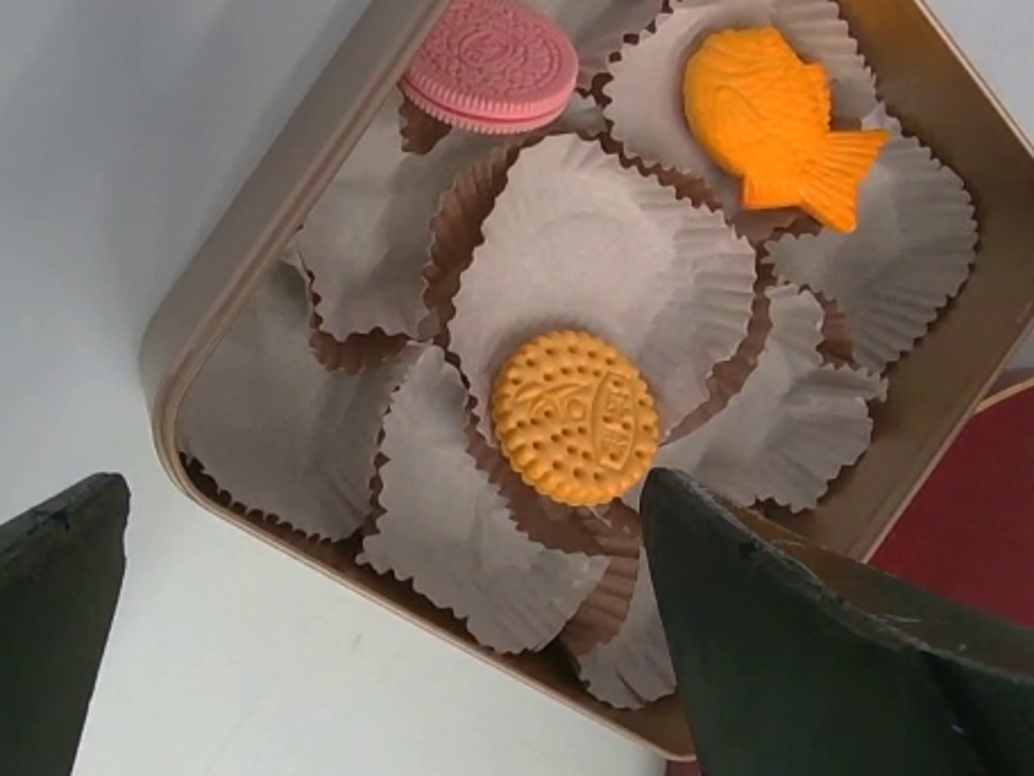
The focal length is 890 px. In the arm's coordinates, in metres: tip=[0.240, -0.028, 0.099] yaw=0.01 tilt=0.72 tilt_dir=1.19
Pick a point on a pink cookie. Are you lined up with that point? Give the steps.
Pink cookie: pixel (493, 71)
Where the gripper would land, going straight down: (286, 388)
Offset right in the image ≈ 0.046 m
Offset up in the image ≈ 0.075 m
Image right, in the arm's axes = (cos(yaw), sin(yaw)) = (cos(0.01), sin(0.01)) = (1.000, 0.010)
Image up, in the arm's axes = (-sin(yaw), cos(yaw)) = (-0.010, 1.000)
Move = offset right * image right + offset up * image up = 0.046 * (1.000, 0.010) + 0.075 * (-0.010, 1.000) = (0.045, 0.075) m
Target = tip + move = (0.240, -0.028) + (0.045, 0.075) = (0.285, 0.047) m
Length of the move = sqrt(0.045^2 + 0.075^2) = 0.087 m
Lined up (within 0.02 m)? 0.087 >= 0.02, so no
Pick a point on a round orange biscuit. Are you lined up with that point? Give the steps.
Round orange biscuit: pixel (574, 411)
Where the gripper would land, going straight down: (286, 388)
Offset right in the image ≈ 0.076 m
Offset up in the image ≈ -0.011 m
Image right, in the arm's axes = (cos(yaw), sin(yaw)) = (cos(0.01), sin(0.01)) = (1.000, 0.010)
Image up, in the arm's axes = (-sin(yaw), cos(yaw)) = (-0.010, 1.000)
Move = offset right * image right + offset up * image up = 0.076 * (1.000, 0.010) + (-0.011) * (-0.010, 1.000) = (0.076, -0.010) m
Target = tip + move = (0.240, -0.028) + (0.076, -0.010) = (0.316, -0.038) m
Length of the move = sqrt(0.076^2 + (-0.010)^2) = 0.077 m
Lined up (within 0.02 m)? 0.077 >= 0.02, so no
